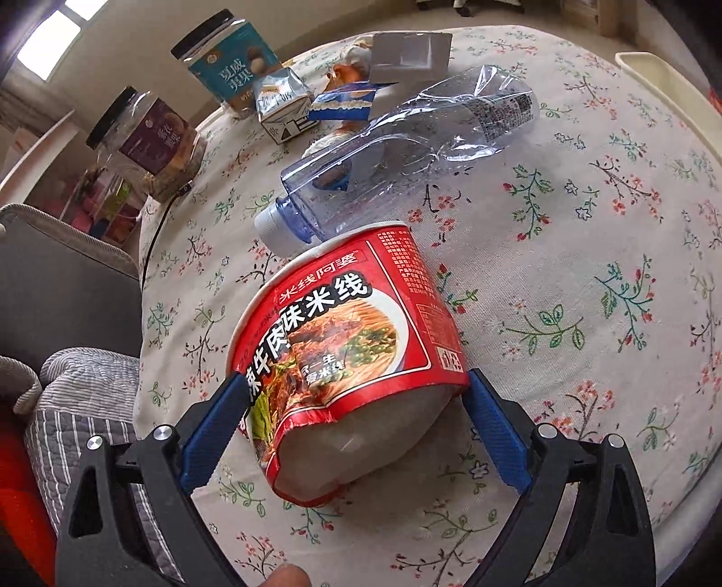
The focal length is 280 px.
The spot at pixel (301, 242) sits 151 millimeters from the camera.
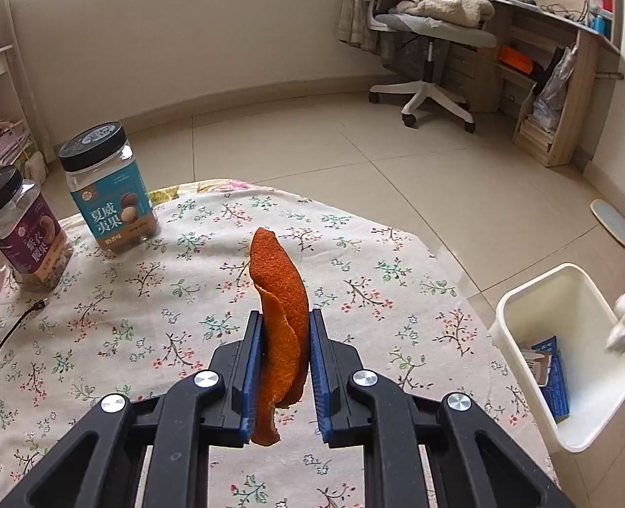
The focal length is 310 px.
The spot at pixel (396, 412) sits 65 millimeters from the camera.
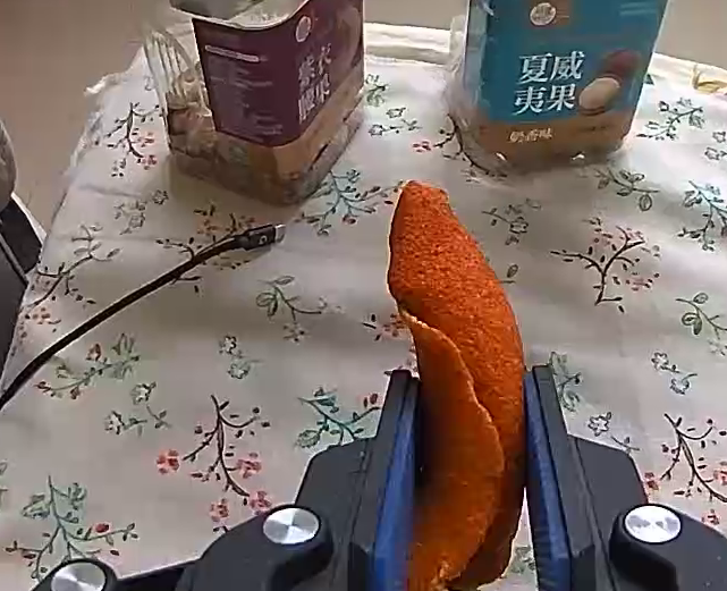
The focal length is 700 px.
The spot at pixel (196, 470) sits 283 millimeters from the camera.
